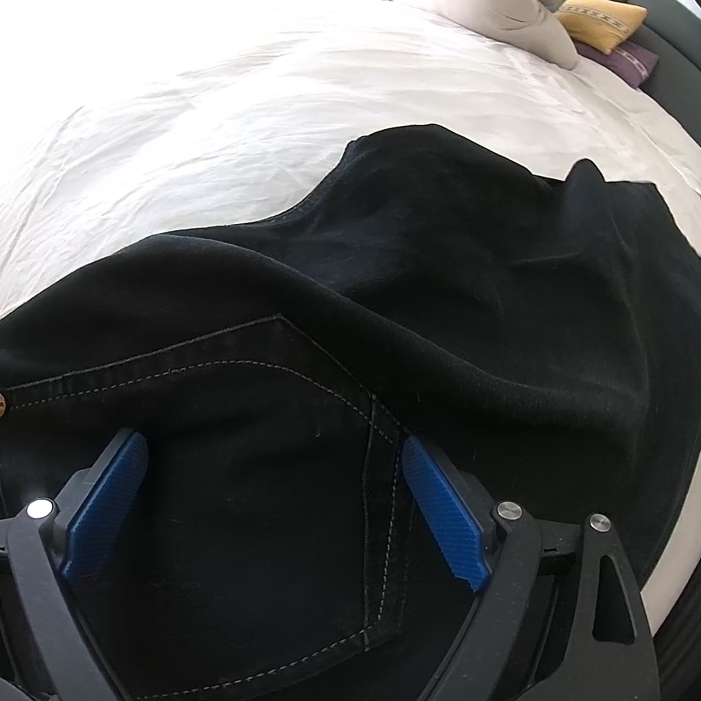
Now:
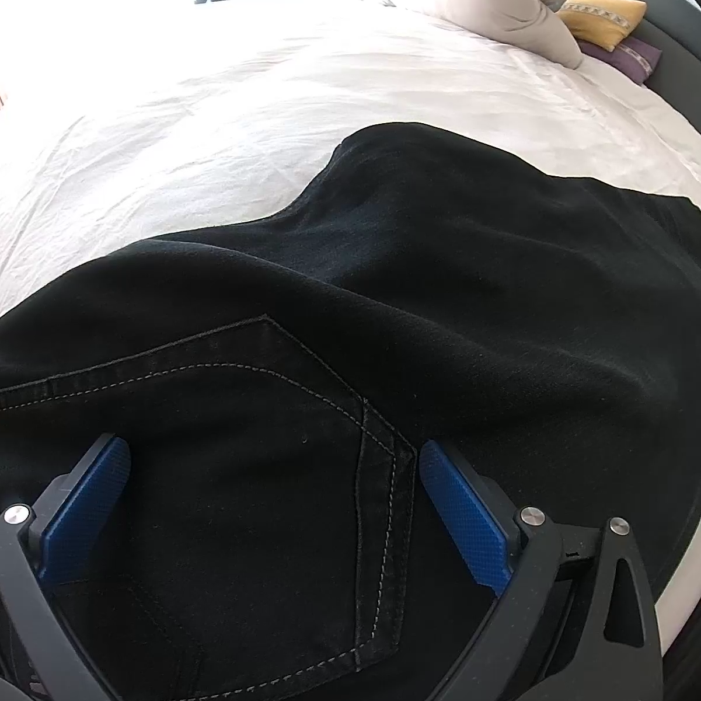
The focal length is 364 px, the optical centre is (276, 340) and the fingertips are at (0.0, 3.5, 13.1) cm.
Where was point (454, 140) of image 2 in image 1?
[467, 149]
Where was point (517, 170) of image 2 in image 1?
[523, 181]
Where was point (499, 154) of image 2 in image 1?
[508, 164]
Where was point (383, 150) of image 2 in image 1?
[398, 158]
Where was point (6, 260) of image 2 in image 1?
[9, 253]
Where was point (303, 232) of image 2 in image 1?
[312, 237]
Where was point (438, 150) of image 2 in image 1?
[450, 160]
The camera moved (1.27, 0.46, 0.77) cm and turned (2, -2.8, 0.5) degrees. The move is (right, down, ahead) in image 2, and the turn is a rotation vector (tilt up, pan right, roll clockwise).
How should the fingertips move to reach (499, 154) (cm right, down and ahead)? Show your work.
In image 1: (508, 164)
Lens distortion: too large to triangulate
Depth ≈ 16.7 cm
Right of the camera ≈ 13.4 cm
Down from the camera ≈ -11.2 cm
Offset = (right, down, depth) - fingertips = (13.4, -11.2, 16.7) - (0.0, 3.5, 13.1) = (13.4, -14.7, 3.6) cm
Between the fingers? no
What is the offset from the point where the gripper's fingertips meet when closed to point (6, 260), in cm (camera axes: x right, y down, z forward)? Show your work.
In image 1: (9, 253)
Lens distortion: too large to triangulate
Depth ≈ 18.8 cm
Right of the camera ≈ -17.9 cm
Down from the camera ≈ -5.3 cm
Offset = (right, down, depth) - fingertips = (-17.9, -5.3, 18.8) - (0.0, 3.5, 13.1) = (-17.9, -8.8, 5.7) cm
Between the fingers? no
